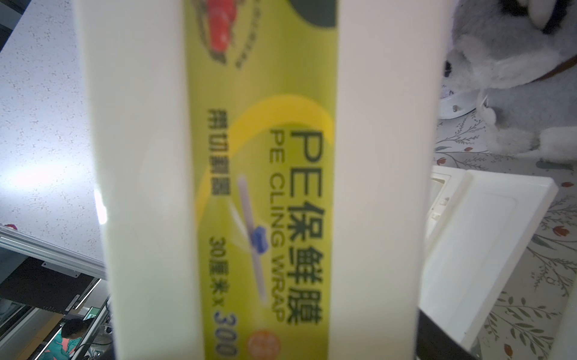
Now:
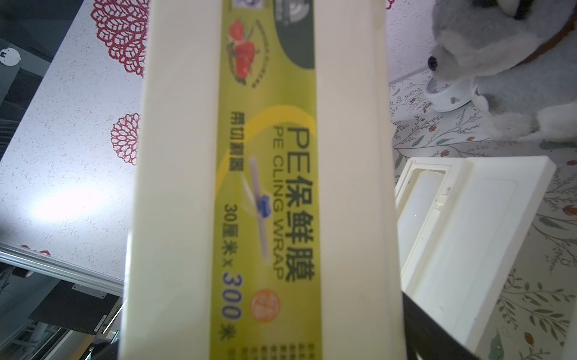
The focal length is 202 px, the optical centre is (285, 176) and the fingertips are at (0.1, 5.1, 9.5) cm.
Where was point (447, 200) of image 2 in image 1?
[444, 210]
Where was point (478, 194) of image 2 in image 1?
[476, 207]
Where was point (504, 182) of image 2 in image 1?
[504, 199]
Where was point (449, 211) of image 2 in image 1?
[445, 221]
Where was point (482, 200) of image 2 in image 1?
[480, 214]
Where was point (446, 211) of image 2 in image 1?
[442, 222]
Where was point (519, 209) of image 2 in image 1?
[517, 228]
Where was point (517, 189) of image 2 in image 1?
[517, 208]
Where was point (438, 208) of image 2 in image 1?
[435, 217]
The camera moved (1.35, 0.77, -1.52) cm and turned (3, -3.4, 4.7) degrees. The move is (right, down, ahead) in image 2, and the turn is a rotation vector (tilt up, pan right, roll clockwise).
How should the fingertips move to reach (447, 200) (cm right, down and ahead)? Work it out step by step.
Same point in image 1: (444, 210)
Lens distortion: small
Corrected for the turn = (444, 210) rotated by (-3, 3.4, -4.7) degrees = (469, 209)
Disparity in x = 469 - 447 = 22 px
Pixels from centre = 469 - 285 = 184 px
Depth = (focal length · move right - pixels from centre · move ahead) / disparity = (202 · 1.35 - 184 · (-1.52)) / 22 = (272.7 - (-279.68)) / 22 = 552.38 / 22 = 25.1 cm
Right of the camera ≈ 20.1 cm
Down from the camera ≈ 2.7 cm
Offset = (right, down, depth) - fingertips = (20.1, 2.7, 25.1) - (0.1, 5.1, 9.5) = (20.0, -2.4, 15.6) cm
Is that point where the fingertips would close? no
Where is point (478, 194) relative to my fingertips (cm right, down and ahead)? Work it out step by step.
Same point in image 1: (476, 207)
Lens distortion: small
Corrected for the turn = (476, 207) rotated by (-3, 3.4, -4.7) degrees = (504, 203)
Disparity in x = 504 - 478 = 26 px
Pixels from centre = 504 - 285 = 219 px
Depth = (focal length · move right - pixels from centre · move ahead) / disparity = (202 · 1.35 - 219 · (-1.52)) / 26 = (272.7 - (-332.88)) / 26 = 605.58 / 26 = 23.3 cm
Right of the camera ≈ 22.3 cm
Down from the camera ≈ 1.9 cm
Offset = (right, down, depth) - fingertips = (22.3, 1.9, 23.3) - (0.1, 5.1, 9.5) = (22.2, -3.2, 13.8) cm
Is that point where the fingertips would close? no
